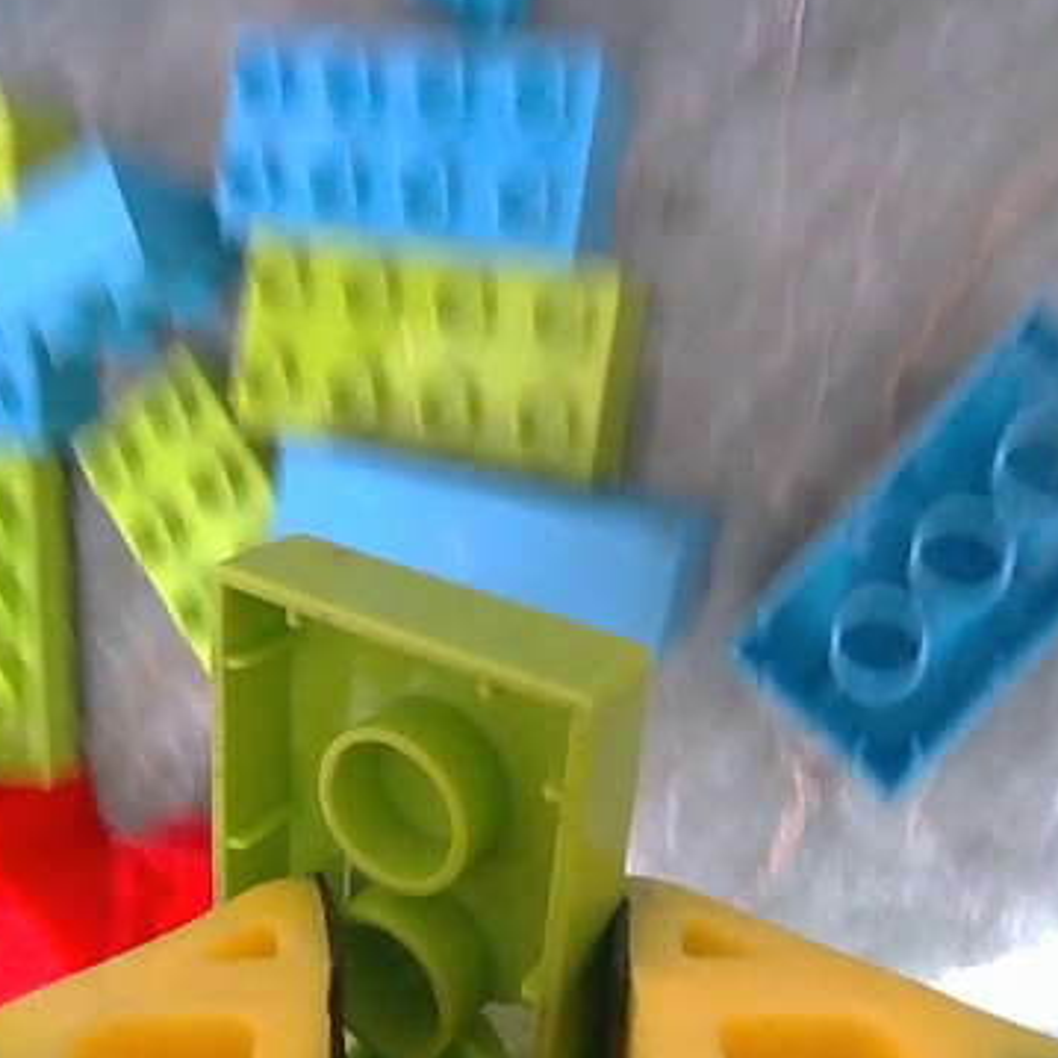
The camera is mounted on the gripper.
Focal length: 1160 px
After a 90-degree clockwise rotation of the image, is the long blue brick at (1047, 473) positioned below or above the light blue brick at (399, 137)?
A. below
B. above
A
Which way does the long blue brick at (1047, 473) slide in the picture if it's pulled away from the yellow-green brick at (496, 363), left or right?
A. right
B. left
A
